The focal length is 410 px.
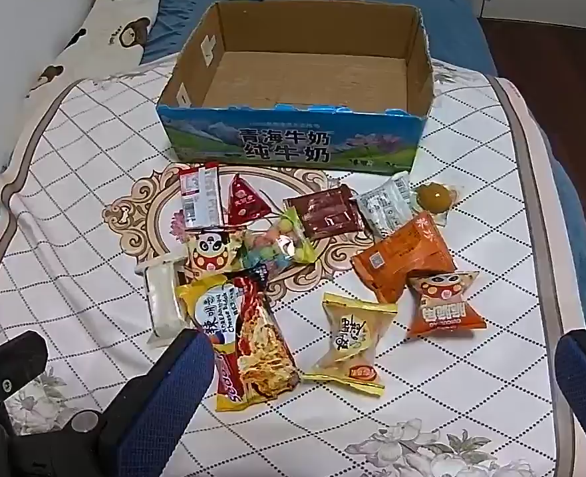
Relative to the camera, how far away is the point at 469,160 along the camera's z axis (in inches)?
21.45

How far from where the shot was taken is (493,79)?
0.651 metres

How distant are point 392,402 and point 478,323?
13.1cm

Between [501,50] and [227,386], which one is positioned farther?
[501,50]

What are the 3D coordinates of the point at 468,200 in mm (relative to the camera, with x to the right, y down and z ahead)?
(237, -50, 521)

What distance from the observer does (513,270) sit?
462 millimetres

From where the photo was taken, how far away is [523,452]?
33.9 centimetres

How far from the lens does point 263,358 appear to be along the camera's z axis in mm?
462

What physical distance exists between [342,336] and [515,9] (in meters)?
2.174

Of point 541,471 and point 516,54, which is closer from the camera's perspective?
point 541,471

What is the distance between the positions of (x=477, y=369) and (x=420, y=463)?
0.428 feet

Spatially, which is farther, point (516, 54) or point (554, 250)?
point (516, 54)

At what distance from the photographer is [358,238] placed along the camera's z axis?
0.534 m

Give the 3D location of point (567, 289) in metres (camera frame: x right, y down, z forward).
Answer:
(0.334, 0.070, 0.424)

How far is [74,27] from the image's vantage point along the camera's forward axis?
136.8 cm

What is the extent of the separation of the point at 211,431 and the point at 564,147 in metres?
1.654

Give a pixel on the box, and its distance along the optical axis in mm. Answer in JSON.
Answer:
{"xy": [294, 141], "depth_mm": 534}

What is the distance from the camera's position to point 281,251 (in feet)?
1.746
